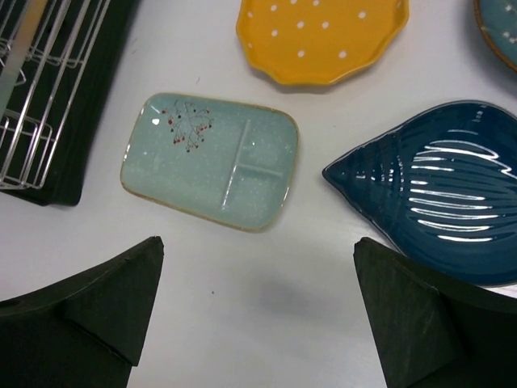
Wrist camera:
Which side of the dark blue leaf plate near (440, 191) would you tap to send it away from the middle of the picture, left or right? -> left
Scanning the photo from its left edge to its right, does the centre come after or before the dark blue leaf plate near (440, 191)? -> before
